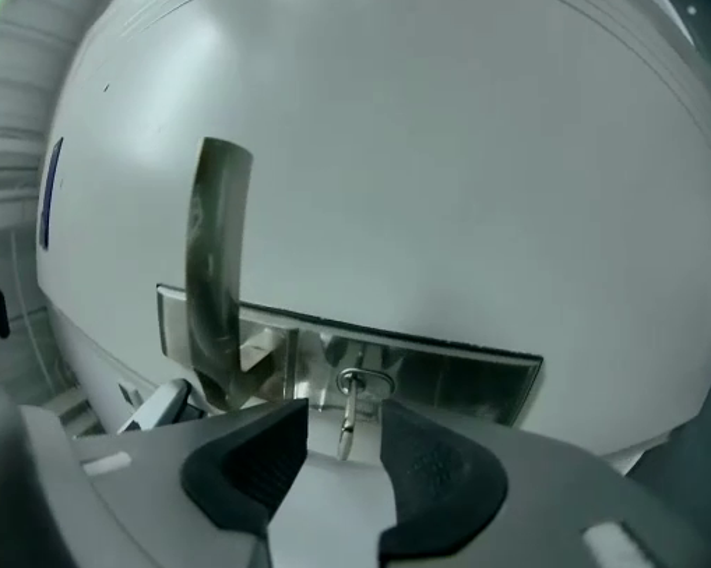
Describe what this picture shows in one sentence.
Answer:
A gripper with two black fingertips is held near a pale door that has a shiny metal handle and plate, with a key in its lock.
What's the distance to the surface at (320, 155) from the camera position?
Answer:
128 mm
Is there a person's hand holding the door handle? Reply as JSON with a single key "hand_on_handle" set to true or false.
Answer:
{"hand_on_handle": false}
